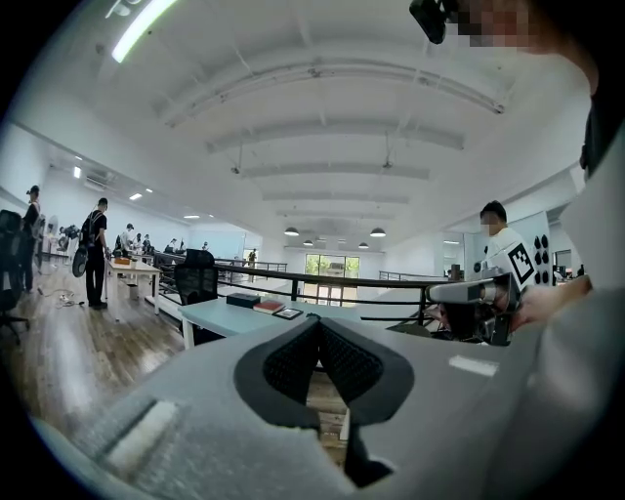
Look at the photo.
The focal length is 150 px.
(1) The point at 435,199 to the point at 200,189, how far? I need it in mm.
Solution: I'd say 6367 mm.
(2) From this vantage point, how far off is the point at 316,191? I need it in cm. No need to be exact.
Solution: Maybe 494 cm.
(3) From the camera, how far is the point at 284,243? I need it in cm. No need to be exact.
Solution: The depth is 778 cm.
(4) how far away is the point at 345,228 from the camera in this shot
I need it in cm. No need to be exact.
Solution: It's about 684 cm away.
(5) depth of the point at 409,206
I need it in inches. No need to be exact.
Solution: Approximately 189 in.
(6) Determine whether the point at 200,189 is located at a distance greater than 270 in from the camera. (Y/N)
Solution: N
